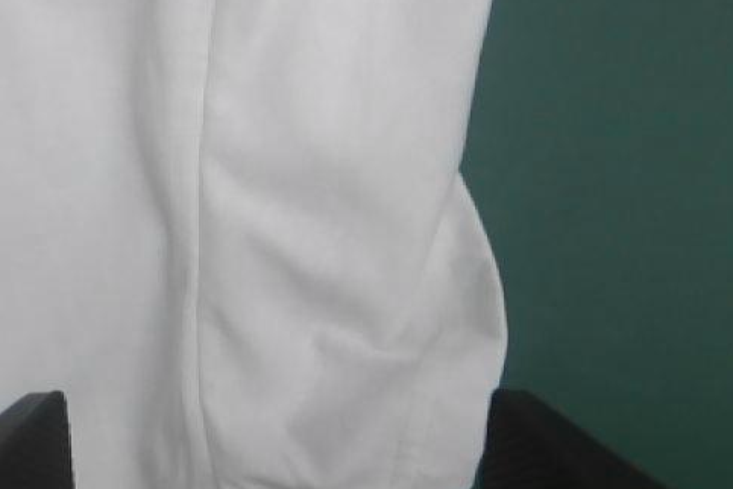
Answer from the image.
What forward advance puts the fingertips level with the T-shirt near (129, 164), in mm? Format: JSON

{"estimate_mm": 129}

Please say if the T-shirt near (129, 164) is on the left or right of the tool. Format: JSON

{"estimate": "left"}

